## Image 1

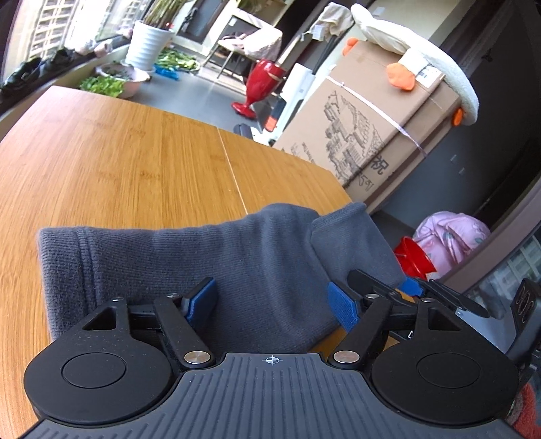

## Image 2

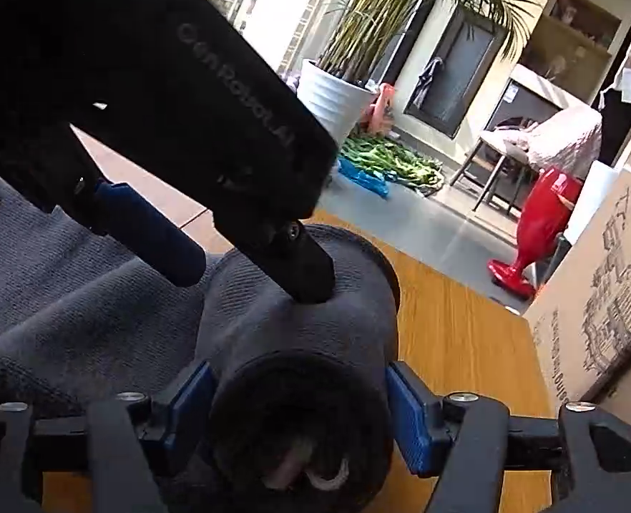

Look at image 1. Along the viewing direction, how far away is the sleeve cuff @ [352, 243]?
~20.8 centimeters
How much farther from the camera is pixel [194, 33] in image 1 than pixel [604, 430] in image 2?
259.2 centimeters
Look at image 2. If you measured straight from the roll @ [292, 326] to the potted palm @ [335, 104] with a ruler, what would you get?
~189.0 centimeters
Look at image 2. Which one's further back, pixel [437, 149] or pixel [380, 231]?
pixel [437, 149]
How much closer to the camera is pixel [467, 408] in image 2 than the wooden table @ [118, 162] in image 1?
10.0 centimeters
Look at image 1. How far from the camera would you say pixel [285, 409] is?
~4.4 centimeters
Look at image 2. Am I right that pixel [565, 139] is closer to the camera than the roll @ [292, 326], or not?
no
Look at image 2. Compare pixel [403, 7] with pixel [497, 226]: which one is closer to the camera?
pixel [403, 7]
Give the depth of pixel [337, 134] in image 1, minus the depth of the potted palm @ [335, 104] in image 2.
-123.4 centimeters
